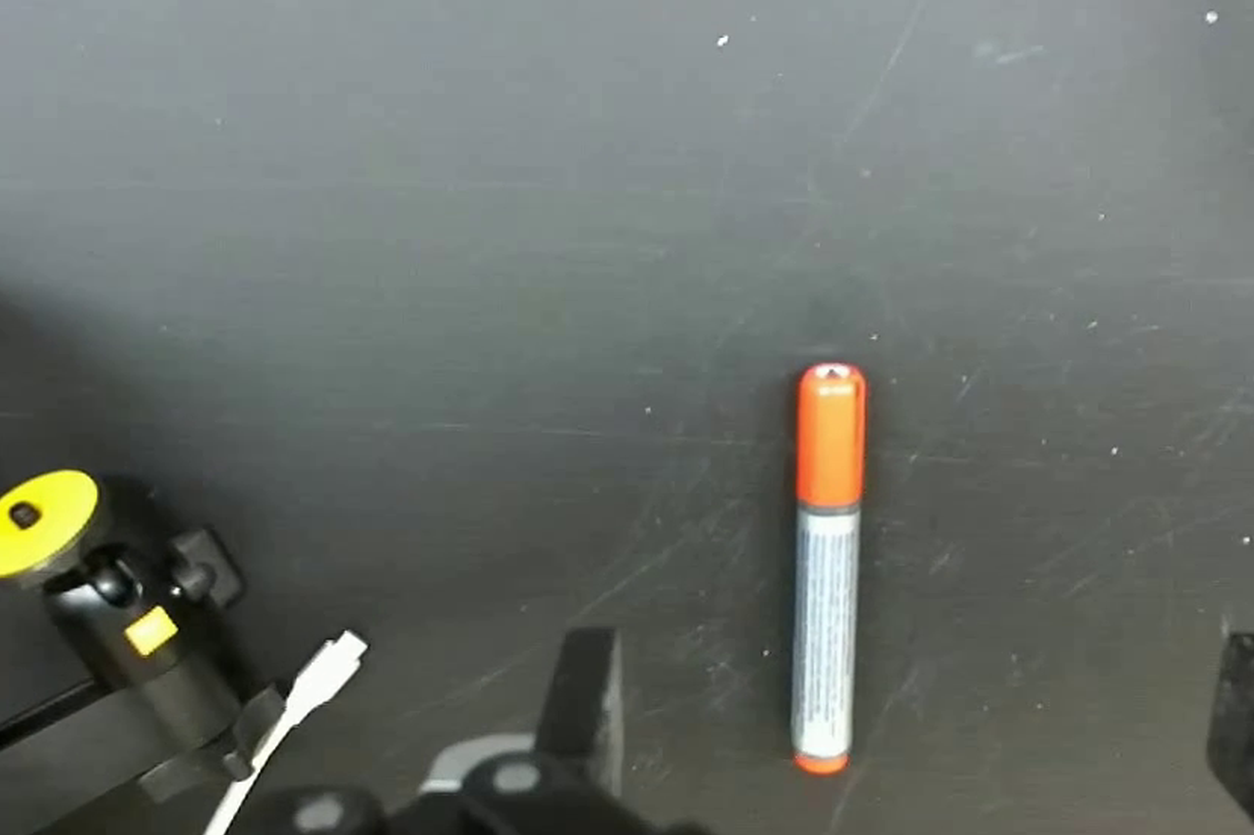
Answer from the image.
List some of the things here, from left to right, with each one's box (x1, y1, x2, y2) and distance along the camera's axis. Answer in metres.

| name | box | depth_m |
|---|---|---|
| black plastic part | [41, 551, 218, 688] | 0.281 |
| black round object | [88, 558, 139, 607] | 0.283 |
| black plastic part | [171, 528, 245, 610] | 0.309 |

